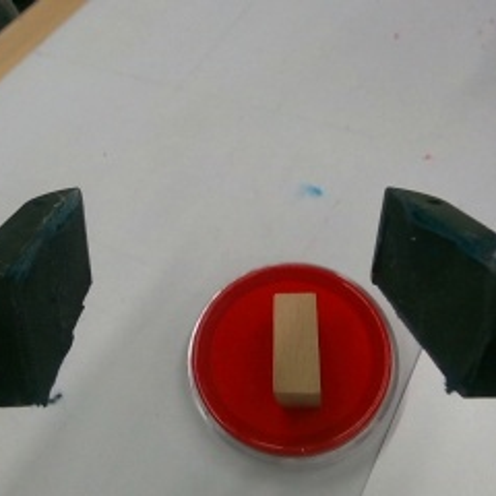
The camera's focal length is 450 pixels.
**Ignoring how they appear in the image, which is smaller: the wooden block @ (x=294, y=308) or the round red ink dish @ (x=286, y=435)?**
wooden block

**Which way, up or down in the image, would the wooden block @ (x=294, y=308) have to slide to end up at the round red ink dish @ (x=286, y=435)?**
down

